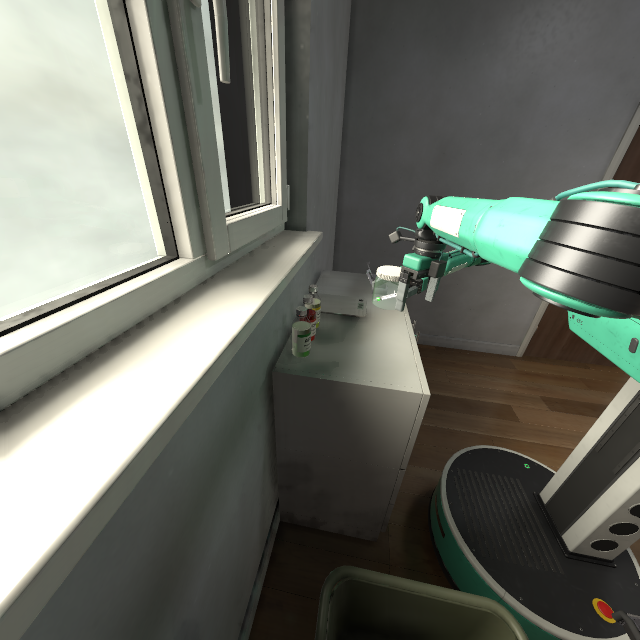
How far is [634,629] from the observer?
36.8 centimetres

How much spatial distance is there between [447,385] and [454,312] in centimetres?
62.4

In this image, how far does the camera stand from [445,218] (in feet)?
1.492

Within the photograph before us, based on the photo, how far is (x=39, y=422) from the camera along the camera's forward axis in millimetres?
234

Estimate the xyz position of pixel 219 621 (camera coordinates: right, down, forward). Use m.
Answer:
(-0.228, 0.683, 0.607)

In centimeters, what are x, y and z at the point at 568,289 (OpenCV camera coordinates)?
(21.6, -2.6, 23.2)

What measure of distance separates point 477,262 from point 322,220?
2.435 feet

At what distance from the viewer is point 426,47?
1485 millimetres

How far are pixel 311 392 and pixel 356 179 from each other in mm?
1629

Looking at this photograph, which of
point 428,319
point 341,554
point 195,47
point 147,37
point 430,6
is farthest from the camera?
point 428,319

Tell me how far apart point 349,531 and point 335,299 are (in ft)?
3.053

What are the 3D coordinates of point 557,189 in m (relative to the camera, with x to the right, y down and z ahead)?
(1.496, -0.822, 1.687)

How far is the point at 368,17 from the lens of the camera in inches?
57.78

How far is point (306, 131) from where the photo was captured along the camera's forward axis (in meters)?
0.872

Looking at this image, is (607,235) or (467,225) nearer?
(607,235)

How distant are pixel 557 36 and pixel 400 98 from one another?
79.1 cm

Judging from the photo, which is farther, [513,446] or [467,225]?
[513,446]

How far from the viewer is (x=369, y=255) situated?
207.5 centimetres

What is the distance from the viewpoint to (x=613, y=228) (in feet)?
0.684

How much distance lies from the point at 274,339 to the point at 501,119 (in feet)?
6.231

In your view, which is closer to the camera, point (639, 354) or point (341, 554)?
point (639, 354)

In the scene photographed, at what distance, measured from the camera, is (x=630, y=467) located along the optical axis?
686 millimetres

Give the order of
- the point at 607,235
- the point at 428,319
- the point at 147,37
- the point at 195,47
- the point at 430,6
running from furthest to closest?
the point at 428,319 > the point at 430,6 > the point at 195,47 > the point at 147,37 > the point at 607,235
